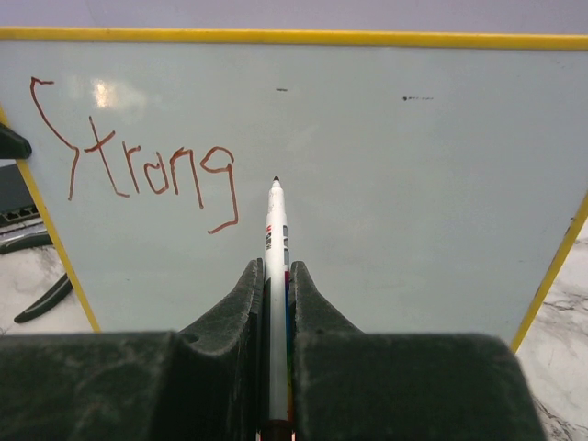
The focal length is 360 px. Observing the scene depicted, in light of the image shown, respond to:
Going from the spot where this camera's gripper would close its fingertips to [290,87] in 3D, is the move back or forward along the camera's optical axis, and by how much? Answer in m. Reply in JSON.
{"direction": "forward", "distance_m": 0.036}

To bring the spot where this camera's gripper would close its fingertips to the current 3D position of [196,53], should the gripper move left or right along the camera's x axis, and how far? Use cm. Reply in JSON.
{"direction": "left", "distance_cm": 4.5}

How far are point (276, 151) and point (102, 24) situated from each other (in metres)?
0.74

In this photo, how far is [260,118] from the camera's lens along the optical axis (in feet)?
0.64

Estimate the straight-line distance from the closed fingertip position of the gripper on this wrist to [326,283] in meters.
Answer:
0.11

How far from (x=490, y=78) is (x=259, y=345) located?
16.3 cm

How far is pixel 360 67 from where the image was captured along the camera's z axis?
175 mm

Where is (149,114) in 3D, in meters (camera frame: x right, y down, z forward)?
(-0.083, -0.061, 0.202)

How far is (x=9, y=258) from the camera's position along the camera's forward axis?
43.4 centimetres

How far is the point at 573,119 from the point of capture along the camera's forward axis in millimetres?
176

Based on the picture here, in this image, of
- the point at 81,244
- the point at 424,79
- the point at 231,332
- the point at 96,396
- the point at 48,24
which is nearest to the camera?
the point at 96,396

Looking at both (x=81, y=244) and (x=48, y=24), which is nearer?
(x=81, y=244)

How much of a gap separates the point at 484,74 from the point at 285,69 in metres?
0.10

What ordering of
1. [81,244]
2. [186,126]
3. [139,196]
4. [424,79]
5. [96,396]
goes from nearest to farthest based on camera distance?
[96,396], [424,79], [186,126], [139,196], [81,244]

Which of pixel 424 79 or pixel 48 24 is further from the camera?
pixel 48 24

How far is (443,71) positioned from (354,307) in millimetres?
166

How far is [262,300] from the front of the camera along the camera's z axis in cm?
10.7

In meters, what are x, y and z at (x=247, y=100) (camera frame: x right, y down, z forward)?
(-0.026, -0.065, 0.191)

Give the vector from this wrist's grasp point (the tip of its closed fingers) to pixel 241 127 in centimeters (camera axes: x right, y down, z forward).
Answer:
(-2.5, -7.3, 5.1)

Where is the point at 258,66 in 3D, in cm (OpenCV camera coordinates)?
(-1.9, -7.9, 18.1)

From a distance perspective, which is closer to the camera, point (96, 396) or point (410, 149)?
point (96, 396)

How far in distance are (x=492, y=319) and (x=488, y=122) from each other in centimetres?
14.5

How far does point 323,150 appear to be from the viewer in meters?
0.20

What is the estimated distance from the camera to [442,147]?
19.1 cm

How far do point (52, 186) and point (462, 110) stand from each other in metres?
0.25

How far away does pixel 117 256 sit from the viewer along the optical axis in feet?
0.87

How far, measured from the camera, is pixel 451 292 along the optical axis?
0.800 feet
